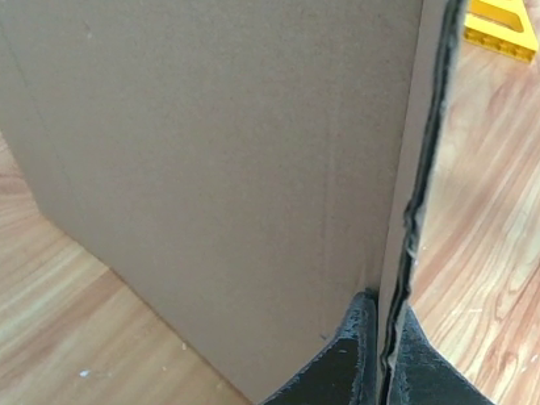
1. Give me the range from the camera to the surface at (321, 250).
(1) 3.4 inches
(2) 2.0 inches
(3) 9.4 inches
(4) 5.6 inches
4
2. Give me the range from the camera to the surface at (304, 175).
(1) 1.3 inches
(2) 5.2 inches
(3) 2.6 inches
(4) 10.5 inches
2
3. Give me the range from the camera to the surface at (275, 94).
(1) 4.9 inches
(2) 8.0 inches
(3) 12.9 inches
1
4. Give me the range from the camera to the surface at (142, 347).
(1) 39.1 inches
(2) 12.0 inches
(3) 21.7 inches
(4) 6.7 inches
2
